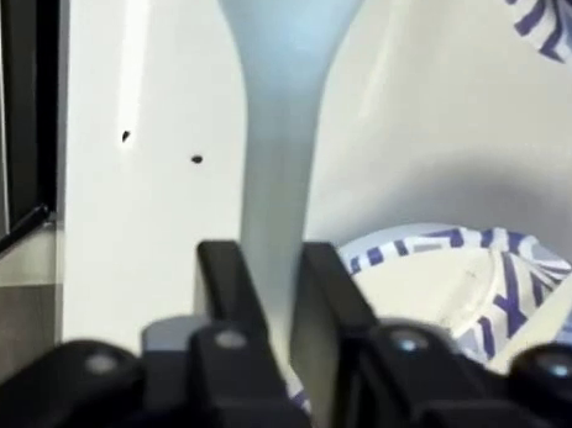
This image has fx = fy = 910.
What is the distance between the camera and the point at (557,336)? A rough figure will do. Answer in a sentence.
Along the camera's viewing axis, the point at (557,336) is 0.44 m out.
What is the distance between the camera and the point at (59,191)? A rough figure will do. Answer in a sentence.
Along the camera's viewing axis, the point at (59,191) is 0.38 m out.
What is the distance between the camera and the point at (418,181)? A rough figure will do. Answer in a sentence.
Along the camera's viewing axis, the point at (418,181) is 0.40 m out.
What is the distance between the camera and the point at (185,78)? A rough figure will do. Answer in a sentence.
Along the camera's viewing axis, the point at (185,78) is 0.34 m out.
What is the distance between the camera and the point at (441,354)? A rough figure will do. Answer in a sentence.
Along the camera's viewing axis, the point at (441,354) is 0.13 m out.
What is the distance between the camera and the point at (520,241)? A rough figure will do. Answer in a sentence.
Along the camera's viewing axis, the point at (520,241) is 0.39 m out.
